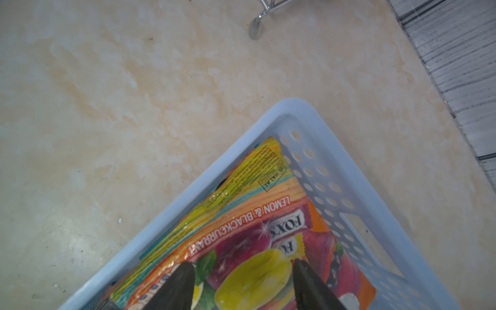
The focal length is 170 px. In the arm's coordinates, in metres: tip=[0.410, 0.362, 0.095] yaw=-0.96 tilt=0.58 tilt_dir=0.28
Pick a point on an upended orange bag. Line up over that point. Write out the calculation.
Upended orange bag: at (257, 225)
Going straight down, the gripper lands at: (243, 259)
Gap right in the image ≈ 0.008 m
Gap up in the image ≈ 0.019 m
Image right, in the arm's axes = (cos(yaw), sin(yaw)) = (cos(-0.96), sin(-0.96)) = (0.574, -0.819)
Image up, in the arm's axes = (-sin(yaw), cos(yaw)) = (0.819, 0.574)
Move = gap right × image right + gap up × image up = 0.008 × (0.574, -0.819) + 0.019 × (0.819, 0.574) = (0.020, 0.004) m
New position = tip + move = (0.410, 0.362) + (0.020, 0.004) = (0.430, 0.366) m
Length of the move = √(0.020² + 0.004²) = 0.02040 m
Lined up before the move (within 0.02 m)? 0.02040 ≥ 0.02, so no
